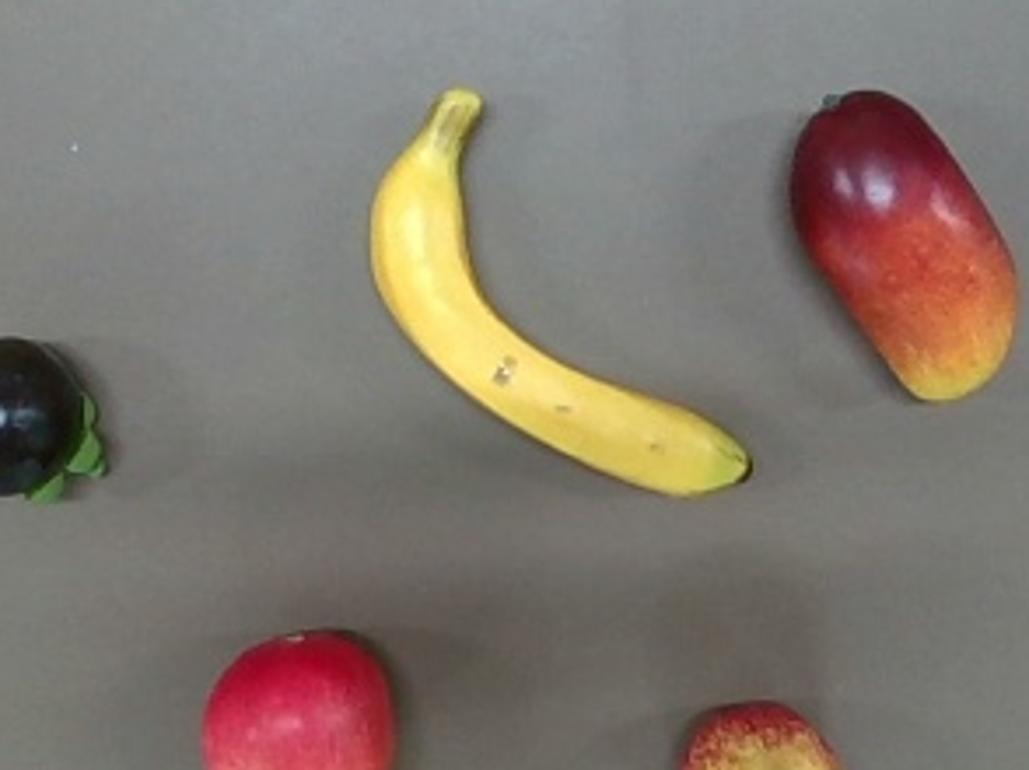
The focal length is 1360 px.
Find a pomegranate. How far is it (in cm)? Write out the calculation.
Position in the image: (302, 736)
Opposite edges: (204, 736), (397, 736)
Apparent size = 397 - 204 = 193 px
True size ≈ 7.5 cm
Distance = focal length · true size / apparent size = 1360 · 7.5 / 193 = 52.8 cm
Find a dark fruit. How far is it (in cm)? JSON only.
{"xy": [8, 421], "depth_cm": 52.0}
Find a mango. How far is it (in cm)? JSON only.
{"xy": [908, 243], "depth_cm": 48.2}
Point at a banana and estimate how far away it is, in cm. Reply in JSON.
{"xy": [505, 369], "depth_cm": 51.6}
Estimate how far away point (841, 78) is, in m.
0.531
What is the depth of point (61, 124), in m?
0.555
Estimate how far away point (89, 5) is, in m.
0.548
